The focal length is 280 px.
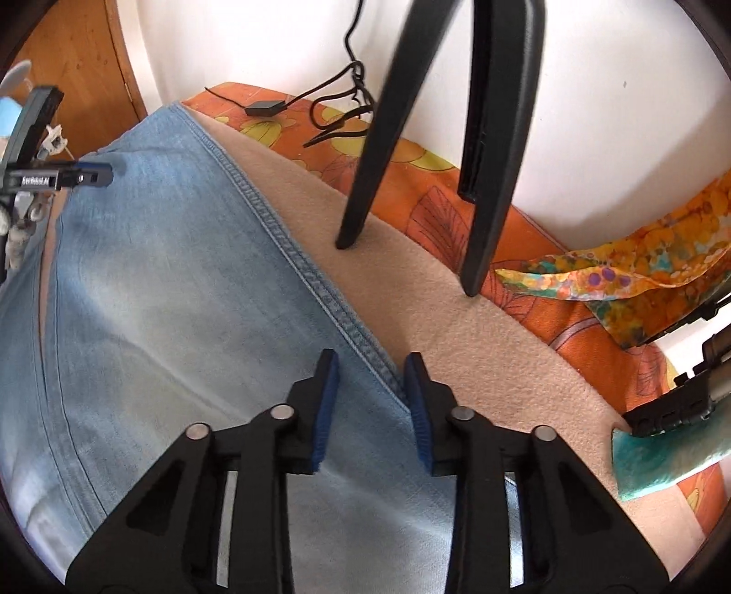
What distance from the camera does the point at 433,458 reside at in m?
0.06

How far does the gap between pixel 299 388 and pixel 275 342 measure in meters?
0.05

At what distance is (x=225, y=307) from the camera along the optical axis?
0.460 ft

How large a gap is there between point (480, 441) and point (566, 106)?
15.8cm

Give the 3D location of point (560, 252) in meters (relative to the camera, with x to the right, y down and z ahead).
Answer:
(0.136, -0.024, 0.162)

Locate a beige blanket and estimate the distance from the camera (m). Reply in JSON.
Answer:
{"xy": [457, 329], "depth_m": 0.138}

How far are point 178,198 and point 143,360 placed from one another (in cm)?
13.7

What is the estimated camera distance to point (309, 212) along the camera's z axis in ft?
0.57

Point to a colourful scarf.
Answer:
(617, 274)

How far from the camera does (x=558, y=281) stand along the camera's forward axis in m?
0.14

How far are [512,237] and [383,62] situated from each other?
0.16 m

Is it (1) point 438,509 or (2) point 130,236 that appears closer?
(1) point 438,509

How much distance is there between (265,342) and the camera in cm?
13.1

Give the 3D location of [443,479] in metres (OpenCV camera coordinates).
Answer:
(0.034, 0.085, 0.100)

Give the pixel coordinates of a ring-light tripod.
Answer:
(484, 160)

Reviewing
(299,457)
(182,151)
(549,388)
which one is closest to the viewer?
(299,457)

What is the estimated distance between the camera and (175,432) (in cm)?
10.7

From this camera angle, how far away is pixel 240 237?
0.16 metres

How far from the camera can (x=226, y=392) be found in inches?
4.67

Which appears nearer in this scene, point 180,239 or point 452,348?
point 452,348
